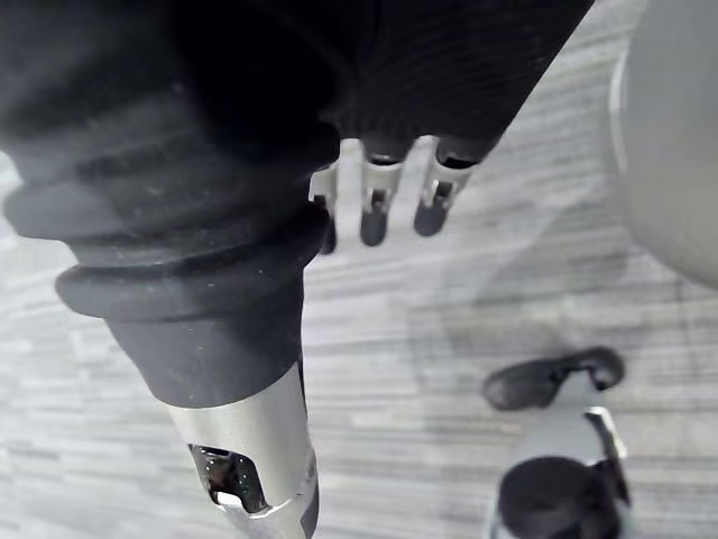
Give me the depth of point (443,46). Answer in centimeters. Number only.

7.0

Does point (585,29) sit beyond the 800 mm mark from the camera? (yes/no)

No

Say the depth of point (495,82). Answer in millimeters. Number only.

81

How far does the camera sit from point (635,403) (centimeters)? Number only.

49.4

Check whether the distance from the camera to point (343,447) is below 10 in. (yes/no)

No

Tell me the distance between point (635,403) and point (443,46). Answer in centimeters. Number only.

62.4

